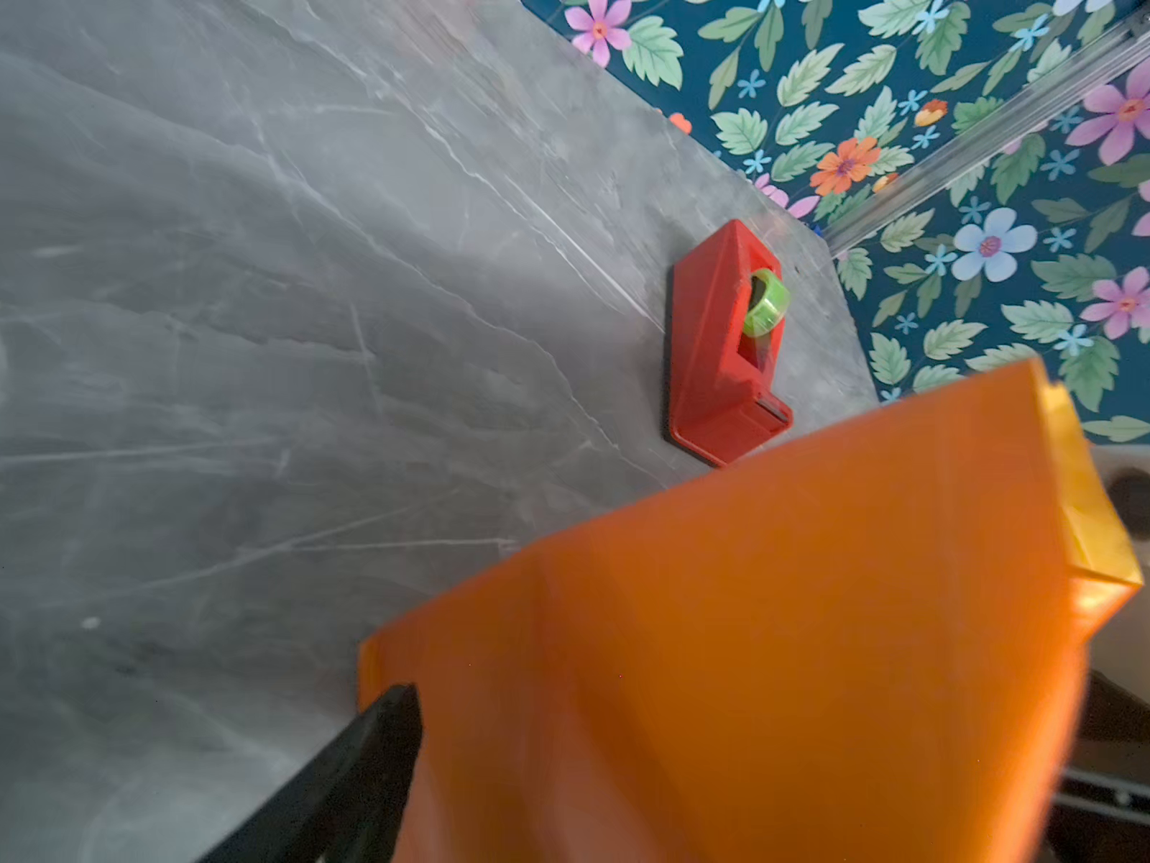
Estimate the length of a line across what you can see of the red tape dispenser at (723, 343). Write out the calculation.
Physical span ≈ 7.8 cm
Edge pixels: (668, 343), (780, 343)
Apparent span = 780 - 668 = 112 px
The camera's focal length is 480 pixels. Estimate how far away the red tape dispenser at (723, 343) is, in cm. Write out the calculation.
Distance from the camera = focal length · physical span / apparent span = 480 · 7.8 / 112 = 33.4 cm
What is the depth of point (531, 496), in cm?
23.4
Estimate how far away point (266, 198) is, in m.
0.197
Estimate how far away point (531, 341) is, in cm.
26.7
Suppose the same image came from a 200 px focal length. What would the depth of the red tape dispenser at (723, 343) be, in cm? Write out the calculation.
Distance from the camera = focal length · physical span / apparent span = 200 · 7.8 / 112 = 13.9 cm
